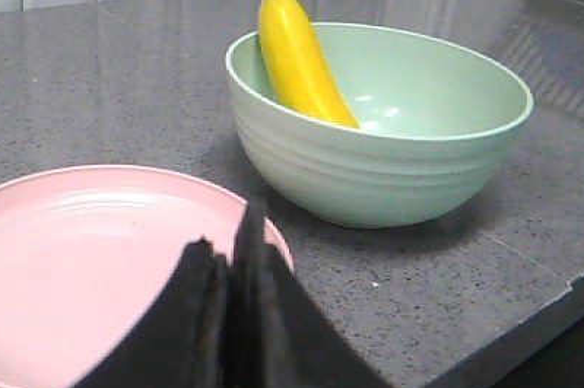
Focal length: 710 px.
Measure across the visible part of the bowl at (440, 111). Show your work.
Real size ≈ 16.5 cm
Edges: (234, 119), (515, 134)
Size in the image = sqrt((515 - 234)^2 + (134 - 119)^2) = 281 px
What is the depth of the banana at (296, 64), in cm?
49.8
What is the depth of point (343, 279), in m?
0.42
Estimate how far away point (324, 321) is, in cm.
9.3
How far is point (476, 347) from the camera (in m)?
0.38
